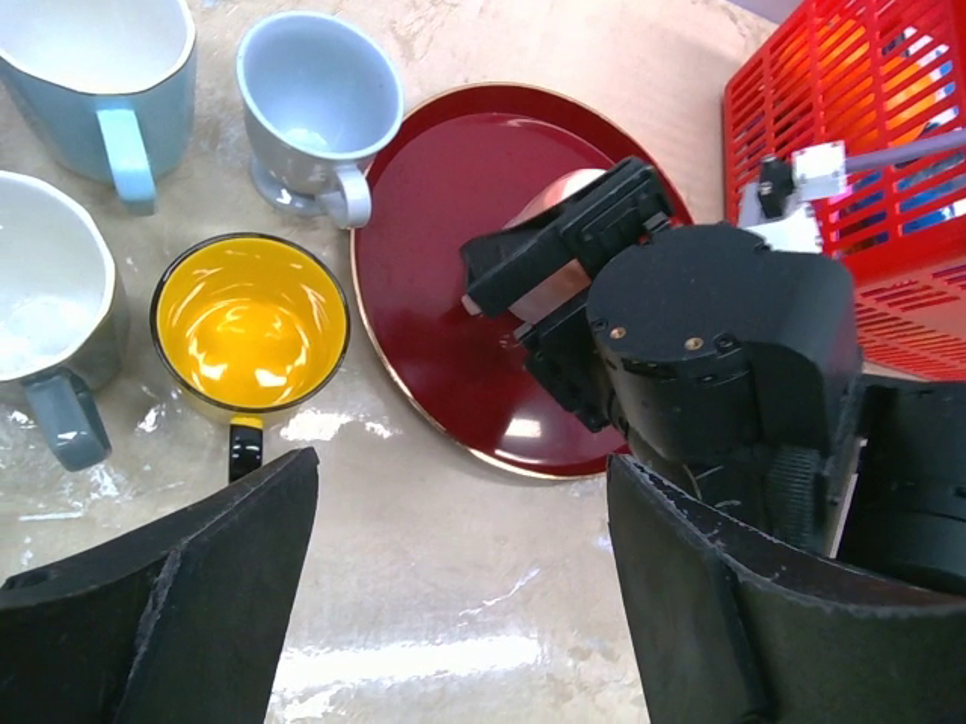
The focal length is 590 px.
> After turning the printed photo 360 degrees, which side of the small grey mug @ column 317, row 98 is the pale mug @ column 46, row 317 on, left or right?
left
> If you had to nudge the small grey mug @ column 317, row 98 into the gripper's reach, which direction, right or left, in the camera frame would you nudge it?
right
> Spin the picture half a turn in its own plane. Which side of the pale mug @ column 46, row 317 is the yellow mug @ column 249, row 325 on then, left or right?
left
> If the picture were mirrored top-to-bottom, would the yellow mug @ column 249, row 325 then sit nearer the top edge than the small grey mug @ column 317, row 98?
yes
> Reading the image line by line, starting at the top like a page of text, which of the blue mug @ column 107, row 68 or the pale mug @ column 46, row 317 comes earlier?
the blue mug
